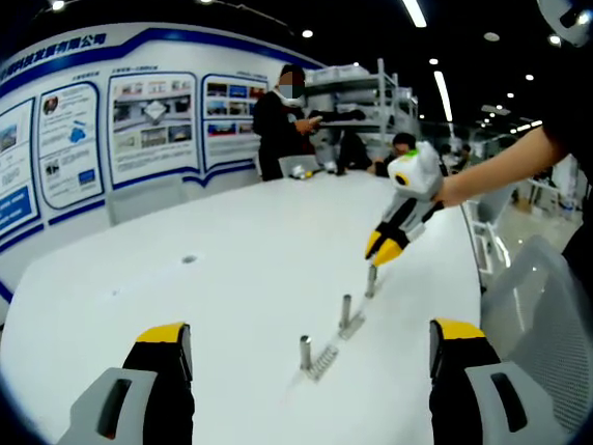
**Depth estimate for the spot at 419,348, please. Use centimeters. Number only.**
23.4

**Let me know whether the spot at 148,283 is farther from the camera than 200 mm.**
Yes

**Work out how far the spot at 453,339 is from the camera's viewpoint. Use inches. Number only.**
2.7

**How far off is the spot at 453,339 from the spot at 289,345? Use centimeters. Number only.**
24.3

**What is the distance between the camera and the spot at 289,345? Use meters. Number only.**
0.267

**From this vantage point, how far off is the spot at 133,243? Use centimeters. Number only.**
57.1

